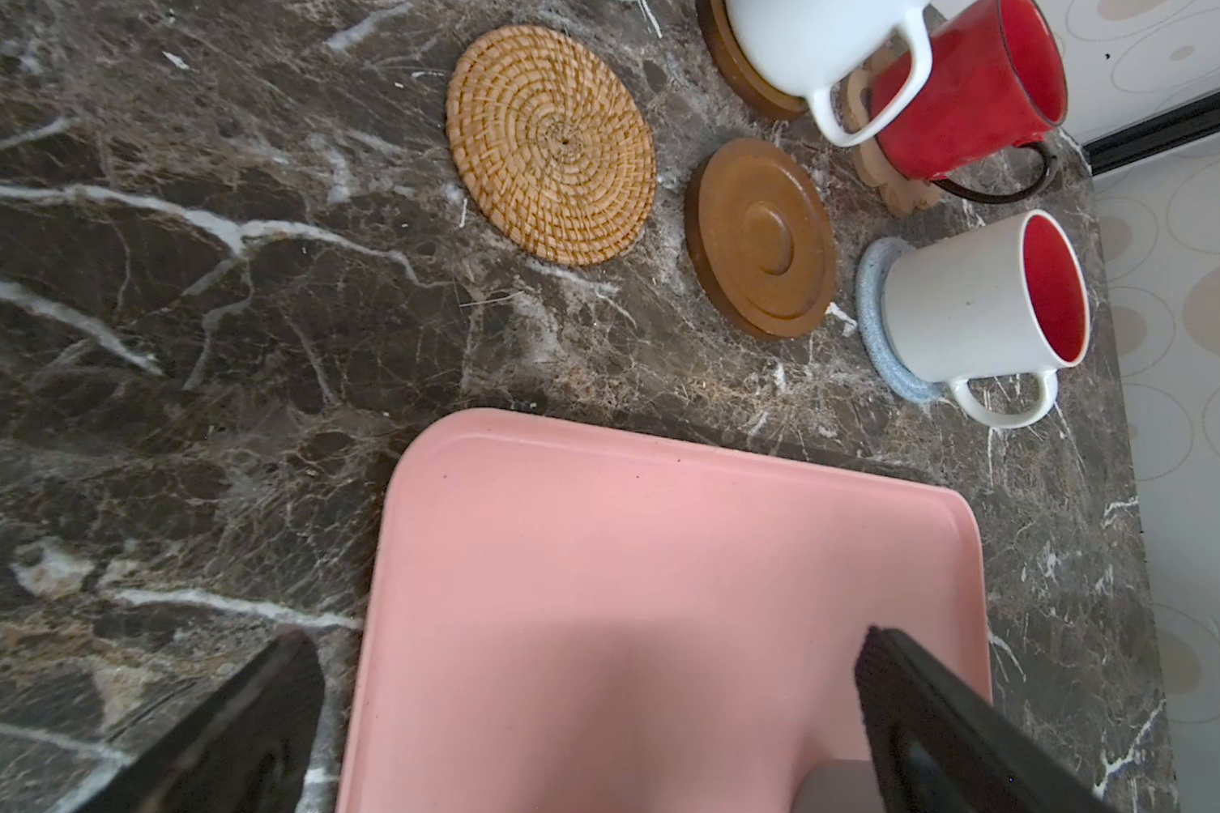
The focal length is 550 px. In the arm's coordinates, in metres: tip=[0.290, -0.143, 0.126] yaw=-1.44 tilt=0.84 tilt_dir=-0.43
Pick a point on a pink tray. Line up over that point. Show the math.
Pink tray: pixel (625, 603)
Spot straight below the gripper: (413, 580)
Gap right in the picture ≈ 0.091 m
Gap up in the picture ≈ -0.016 m
Picture right, in the arm's axes = (cos(yaw), sin(yaw)) = (cos(-1.44), sin(-1.44)) = (0.130, -0.991)
Picture up, in the arm's axes = (-sin(yaw), cos(yaw)) = (0.991, 0.130)
Move = gap right * picture right + gap up * picture up = 0.091 * (0.130, -0.991) + (-0.016) * (0.991, 0.130) = (-0.004, -0.092) m
New position = tip + move = (0.290, -0.143) + (-0.004, -0.092) = (0.286, -0.235) m
Distance to move = sqrt((-0.004)^2 + (-0.092)^2) = 0.092 m
Lined up already (within 0.02 m)? 0.092 >= 0.02, so no
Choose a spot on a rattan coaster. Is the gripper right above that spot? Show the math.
Rattan coaster: pixel (544, 124)
Spot straight below the gripper: (413, 580)
Gap right in the picture ≈ 0.045 m
Gap up in the picture ≈ 0.181 m
Picture right, in the arm's axes = (cos(yaw), sin(yaw)) = (cos(-1.44), sin(-1.44)) = (0.130, -0.991)
Picture up, in the arm's axes = (-sin(yaw), cos(yaw)) = (0.991, 0.130)
Move = gap right * picture right + gap up * picture up = 0.045 * (0.130, -0.991) + 0.181 * (0.991, 0.130) = (0.185, -0.021) m
New position = tip + move = (0.290, -0.143) + (0.185, -0.021) = (0.475, -0.164) m
Distance to move = sqrt(0.185^2 + (-0.021)^2) = 0.186 m
Lined up (within 0.02 m)? 0.186 >= 0.02, so no
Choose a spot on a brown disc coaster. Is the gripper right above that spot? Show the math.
Brown disc coaster: pixel (755, 219)
Spot straight below the gripper: (413, 580)
Gap right in the picture ≈ 0.176 m
Gap up in the picture ≈ 0.167 m
Picture right, in the arm's axes = (cos(yaw), sin(yaw)) = (cos(-1.44), sin(-1.44)) = (0.130, -0.991)
Picture up, in the arm's axes = (-sin(yaw), cos(yaw)) = (0.991, 0.130)
Move = gap right * picture right + gap up * picture up = 0.176 * (0.130, -0.991) + 0.167 * (0.991, 0.130) = (0.188, -0.153) m
New position = tip + move = (0.290, -0.143) + (0.188, -0.153) = (0.478, -0.296) m
Distance to move = sqrt(0.188^2 + (-0.153)^2) = 0.242 m
Lined up (within 0.02 m)? 0.242 >= 0.02, so no
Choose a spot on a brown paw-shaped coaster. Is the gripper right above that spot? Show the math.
Brown paw-shaped coaster: pixel (906, 195)
Spot straight below the gripper: (413, 580)
Gap right in the picture ≈ 0.339 m
Gap up in the picture ≈ 0.225 m
Picture right, in the arm's axes = (cos(yaw), sin(yaw)) = (cos(-1.44), sin(-1.44)) = (0.130, -0.991)
Picture up, in the arm's axes = (-sin(yaw), cos(yaw)) = (0.991, 0.130)
Move = gap right * picture right + gap up * picture up = 0.339 * (0.130, -0.991) + 0.225 * (0.991, 0.130) = (0.267, -0.307) m
New position = tip + move = (0.290, -0.143) + (0.267, -0.307) = (0.557, -0.450) m
Distance to move = sqrt(0.267^2 + (-0.307)^2) = 0.407 m
Lined up (within 0.02 m)? 0.407 >= 0.02, so no
